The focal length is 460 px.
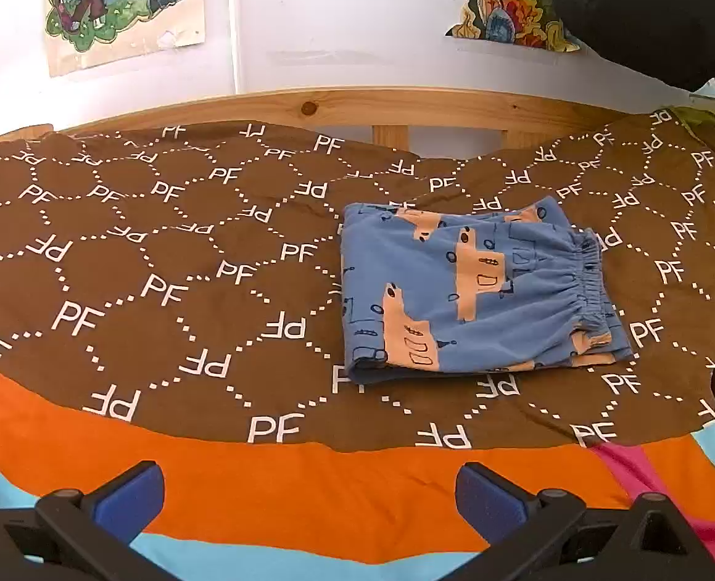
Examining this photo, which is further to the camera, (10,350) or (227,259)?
(227,259)

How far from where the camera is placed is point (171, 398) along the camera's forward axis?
0.871ft

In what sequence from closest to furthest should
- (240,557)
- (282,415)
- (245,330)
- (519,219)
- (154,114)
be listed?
(240,557) → (282,415) → (245,330) → (519,219) → (154,114)

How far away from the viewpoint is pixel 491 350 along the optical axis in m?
0.299

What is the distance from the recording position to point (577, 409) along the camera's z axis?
10.72 inches

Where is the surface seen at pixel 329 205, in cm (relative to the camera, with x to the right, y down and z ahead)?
(-2.9, -9.1, 49.1)

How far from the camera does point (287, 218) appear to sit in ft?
1.546

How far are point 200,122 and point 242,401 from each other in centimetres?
42.5

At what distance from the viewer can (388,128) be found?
58.7cm

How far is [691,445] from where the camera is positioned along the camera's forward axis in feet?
0.714

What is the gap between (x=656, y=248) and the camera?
36.8cm

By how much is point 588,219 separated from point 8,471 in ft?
1.681

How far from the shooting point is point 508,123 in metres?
0.592

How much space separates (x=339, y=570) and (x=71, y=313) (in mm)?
246

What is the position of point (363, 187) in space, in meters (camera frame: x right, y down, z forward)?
(0.008, -0.116, 0.516)

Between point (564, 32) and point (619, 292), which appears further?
point (564, 32)

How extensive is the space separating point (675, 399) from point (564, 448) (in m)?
0.107
